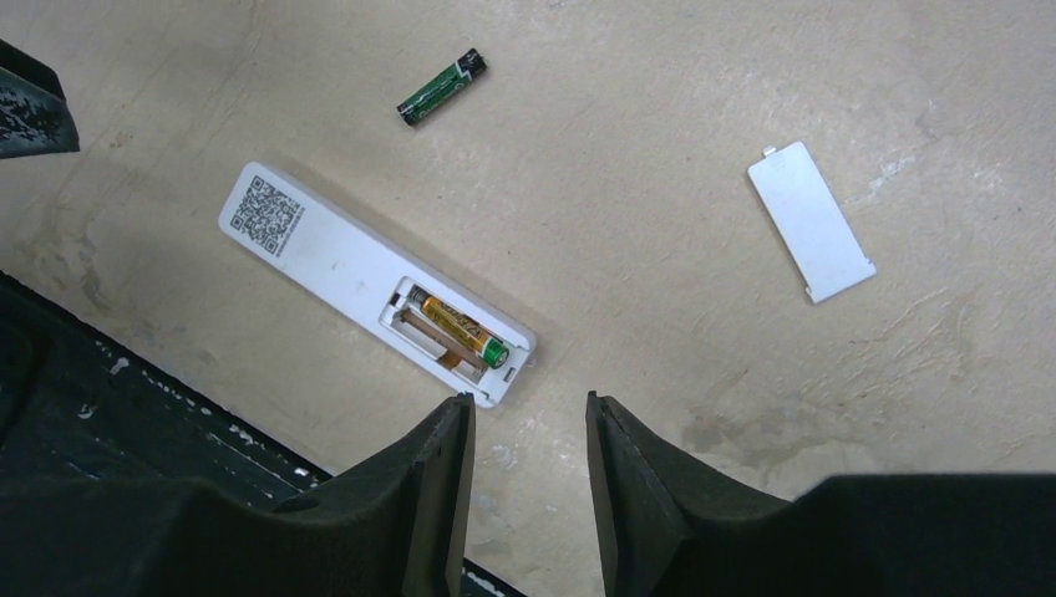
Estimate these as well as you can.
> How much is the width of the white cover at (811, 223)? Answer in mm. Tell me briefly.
Measured across, the white cover at (811, 223) comes to 25 mm.
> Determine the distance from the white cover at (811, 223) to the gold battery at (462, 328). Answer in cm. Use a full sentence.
The direct distance between the white cover at (811, 223) and the gold battery at (462, 328) works out to 14.6 cm.
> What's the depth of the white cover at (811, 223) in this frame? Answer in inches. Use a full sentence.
The range from the camera to the white cover at (811, 223) is 8.5 in.
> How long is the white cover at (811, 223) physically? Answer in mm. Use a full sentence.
Taking its longest dimension, the white cover at (811, 223) measures about 62 mm.
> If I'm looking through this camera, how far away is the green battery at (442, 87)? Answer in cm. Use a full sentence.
The z-distance from the camera to the green battery at (442, 87) is 23.0 cm.
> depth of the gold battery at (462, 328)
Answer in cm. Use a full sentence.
The distance from the camera to the gold battery at (462, 328) is 22.0 cm.
